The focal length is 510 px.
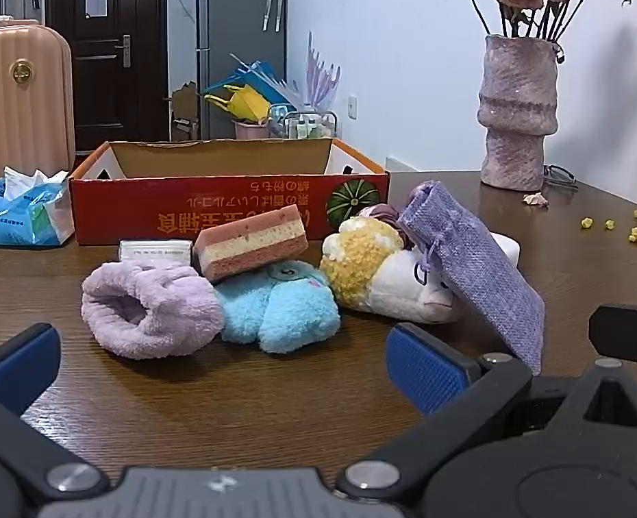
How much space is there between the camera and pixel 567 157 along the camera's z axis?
2.987ft

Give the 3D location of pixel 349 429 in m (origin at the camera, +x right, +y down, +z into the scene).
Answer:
(0.019, 0.092, 0.268)

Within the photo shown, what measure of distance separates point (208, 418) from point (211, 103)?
288.1cm

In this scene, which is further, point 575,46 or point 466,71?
point 466,71

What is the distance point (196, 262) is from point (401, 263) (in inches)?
5.74

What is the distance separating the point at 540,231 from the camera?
592mm

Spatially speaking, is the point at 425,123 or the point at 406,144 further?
the point at 406,144

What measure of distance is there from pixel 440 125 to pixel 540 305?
3.758ft

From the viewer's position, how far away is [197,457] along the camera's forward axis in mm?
238

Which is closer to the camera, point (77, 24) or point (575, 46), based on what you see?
point (575, 46)

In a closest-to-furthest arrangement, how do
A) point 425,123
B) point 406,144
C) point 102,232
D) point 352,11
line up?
point 102,232 < point 425,123 < point 406,144 < point 352,11

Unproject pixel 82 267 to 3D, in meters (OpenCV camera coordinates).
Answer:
(-0.213, 0.011, 0.432)

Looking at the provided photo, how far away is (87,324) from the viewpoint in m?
0.342

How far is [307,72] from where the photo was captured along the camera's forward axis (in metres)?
2.629

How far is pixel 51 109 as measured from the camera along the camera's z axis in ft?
1.783

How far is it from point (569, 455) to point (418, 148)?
1.555 m

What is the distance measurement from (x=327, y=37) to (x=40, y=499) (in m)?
2.473

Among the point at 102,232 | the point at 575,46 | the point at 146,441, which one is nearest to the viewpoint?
the point at 146,441

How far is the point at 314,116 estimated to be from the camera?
218.4 cm

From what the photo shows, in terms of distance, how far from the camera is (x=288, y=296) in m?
0.338

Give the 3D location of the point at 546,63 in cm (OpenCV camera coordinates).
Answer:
(36.0, -28.0, 68.5)

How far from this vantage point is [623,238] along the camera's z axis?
576 mm

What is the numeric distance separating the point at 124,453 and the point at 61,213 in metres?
0.321
